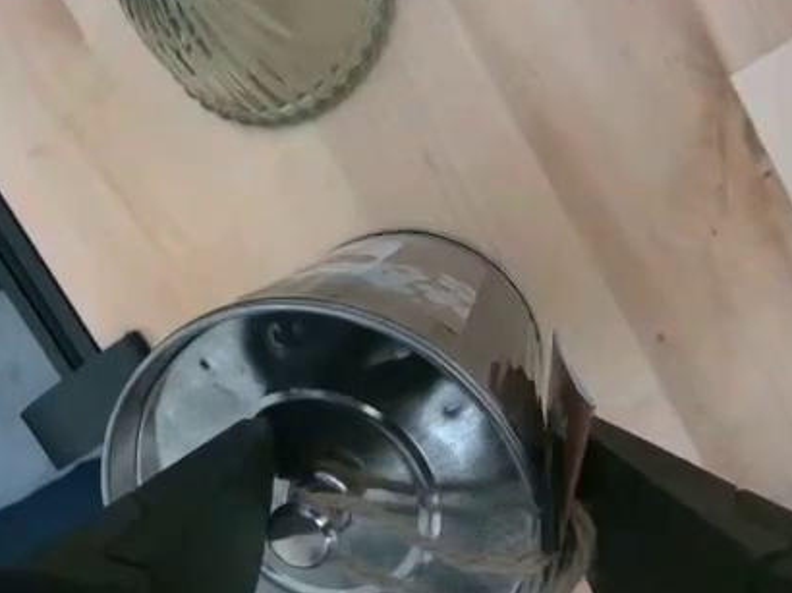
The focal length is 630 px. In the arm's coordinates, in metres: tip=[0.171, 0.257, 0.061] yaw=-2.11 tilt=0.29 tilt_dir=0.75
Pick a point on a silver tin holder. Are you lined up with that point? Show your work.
Silver tin holder: at (387, 393)
Where the gripper would land: (420, 434)
Gap right in the image ≈ -0.004 m
Gap up in the image ≈ 0.010 m
Image right, in the arm's axes = (cos(yaw), sin(yaw)) = (cos(-2.11), sin(-2.11)) = (-0.513, -0.858)
Image up, in the arm's axes = (-sin(yaw), cos(yaw)) = (0.858, -0.513)
Move = gap right · image right + gap up · image up = -0.004 · (-0.513, -0.858) + 0.010 · (0.858, -0.513) = (0.011, -0.002) m
New position = tip + move = (0.171, 0.257) + (0.011, -0.002) = (0.182, 0.255) m
Distance to move = √(0.011² + (-0.002)²) = 0.011 m
Lined up (within 0.02 m)? 0.011 < 0.02, so yes
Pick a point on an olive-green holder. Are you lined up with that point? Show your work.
Olive-green holder: at (255, 39)
Where the gripper would land: (420, 434)
Gap right in the image ≈ -0.062 m
Gap up in the image ≈ 0.077 m
Image right, in the arm's axes = (cos(yaw), sin(yaw)) = (cos(-2.11), sin(-2.11)) = (-0.513, -0.858)
Image up, in the arm's axes = (-sin(yaw), cos(yaw)) = (0.858, -0.513)
Move = gap right · image right + gap up · image up = -0.062 · (-0.513, -0.858) + 0.077 · (0.858, -0.513) = (0.098, 0.014) m
New position = tip + move = (0.171, 0.257) + (0.098, 0.014) = (0.269, 0.271) m
Distance to move = √(0.098² + 0.014²) = 0.099 m
Lined up (within 0.02 m)? 0.099 ≥ 0.02, so no
